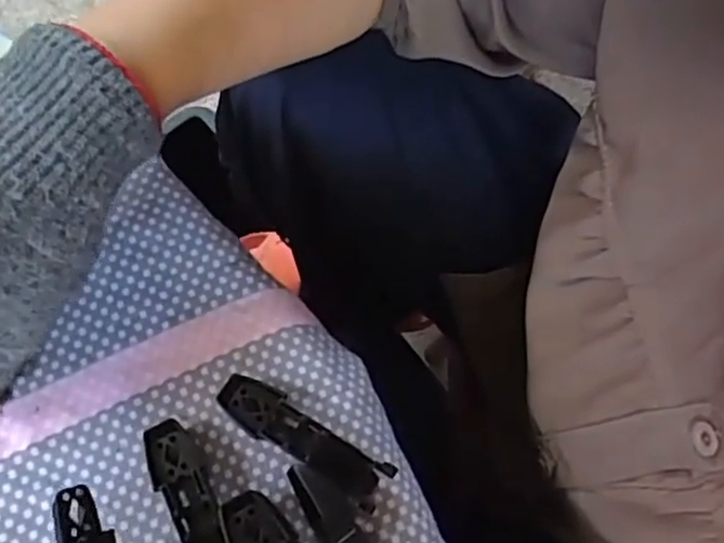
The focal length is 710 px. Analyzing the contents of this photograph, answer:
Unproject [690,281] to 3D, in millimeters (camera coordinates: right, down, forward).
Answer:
(119, 4, 256)

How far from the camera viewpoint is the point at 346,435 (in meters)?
0.268

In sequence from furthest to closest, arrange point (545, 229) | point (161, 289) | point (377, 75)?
point (377, 75) > point (545, 229) > point (161, 289)

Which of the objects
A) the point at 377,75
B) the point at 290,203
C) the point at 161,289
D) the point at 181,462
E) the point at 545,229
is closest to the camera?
the point at 181,462

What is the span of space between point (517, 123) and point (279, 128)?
13.1 cm

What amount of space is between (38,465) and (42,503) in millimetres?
14

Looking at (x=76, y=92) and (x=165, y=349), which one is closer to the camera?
(x=76, y=92)

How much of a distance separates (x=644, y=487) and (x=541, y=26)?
0.632ft

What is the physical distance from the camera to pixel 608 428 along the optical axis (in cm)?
29.6

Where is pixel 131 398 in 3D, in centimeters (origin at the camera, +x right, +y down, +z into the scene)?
(-8.8, 4.8, 26.9)

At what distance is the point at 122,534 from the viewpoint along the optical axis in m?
0.255

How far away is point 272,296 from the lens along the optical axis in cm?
28.7

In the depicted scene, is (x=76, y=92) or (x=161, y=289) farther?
(x=161, y=289)

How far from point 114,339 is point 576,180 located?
19.8cm

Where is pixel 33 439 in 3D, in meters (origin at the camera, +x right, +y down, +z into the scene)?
(-0.123, 0.063, 0.263)

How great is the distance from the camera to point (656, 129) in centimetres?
23.9

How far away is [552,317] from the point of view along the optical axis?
0.309m

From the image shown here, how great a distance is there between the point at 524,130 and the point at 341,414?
0.208 meters

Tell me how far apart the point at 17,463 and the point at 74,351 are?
0.147 feet

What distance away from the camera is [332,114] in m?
0.369

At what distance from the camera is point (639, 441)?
28.7cm

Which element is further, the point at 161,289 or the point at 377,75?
the point at 377,75

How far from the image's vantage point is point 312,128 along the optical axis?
0.373m
